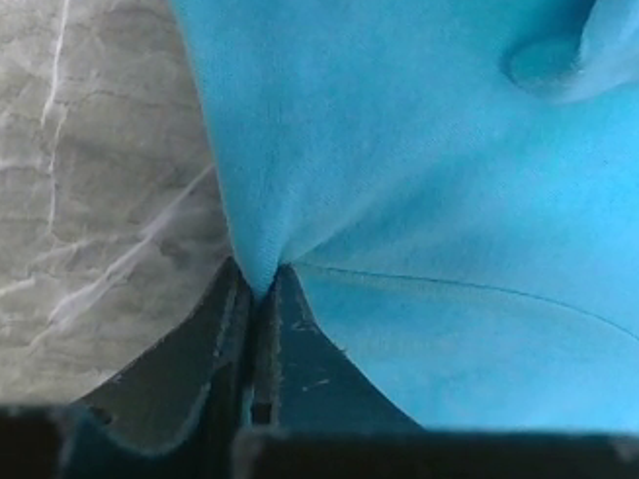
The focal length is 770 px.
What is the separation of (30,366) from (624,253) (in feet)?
0.472

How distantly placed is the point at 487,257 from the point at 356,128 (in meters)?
0.050

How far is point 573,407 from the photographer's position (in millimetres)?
215

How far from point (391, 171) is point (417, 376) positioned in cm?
6.3

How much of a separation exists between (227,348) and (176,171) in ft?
0.214

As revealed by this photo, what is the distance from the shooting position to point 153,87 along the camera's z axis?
0.144 metres

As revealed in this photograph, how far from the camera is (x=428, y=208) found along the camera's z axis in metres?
0.169

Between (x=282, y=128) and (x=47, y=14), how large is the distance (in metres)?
0.048

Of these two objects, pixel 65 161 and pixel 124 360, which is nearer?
pixel 65 161

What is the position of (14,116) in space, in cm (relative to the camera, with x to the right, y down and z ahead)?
(-5.8, -2.3, 14.2)

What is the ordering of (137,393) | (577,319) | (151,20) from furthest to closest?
(577,319)
(151,20)
(137,393)

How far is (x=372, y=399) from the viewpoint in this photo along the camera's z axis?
0.085 meters

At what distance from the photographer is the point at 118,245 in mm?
163

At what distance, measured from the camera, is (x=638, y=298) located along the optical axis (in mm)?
199

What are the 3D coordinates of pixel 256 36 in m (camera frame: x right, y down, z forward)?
(-0.012, -0.038, 0.140)

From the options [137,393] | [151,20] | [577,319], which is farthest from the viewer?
[577,319]

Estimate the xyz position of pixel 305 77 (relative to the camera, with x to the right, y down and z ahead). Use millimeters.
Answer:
(-3, -31, 146)

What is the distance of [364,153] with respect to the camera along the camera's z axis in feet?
0.513

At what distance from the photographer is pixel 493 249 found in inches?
7.08

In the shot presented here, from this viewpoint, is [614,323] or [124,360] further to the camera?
[614,323]

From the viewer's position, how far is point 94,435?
0.132ft

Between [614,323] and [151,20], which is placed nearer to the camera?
[151,20]
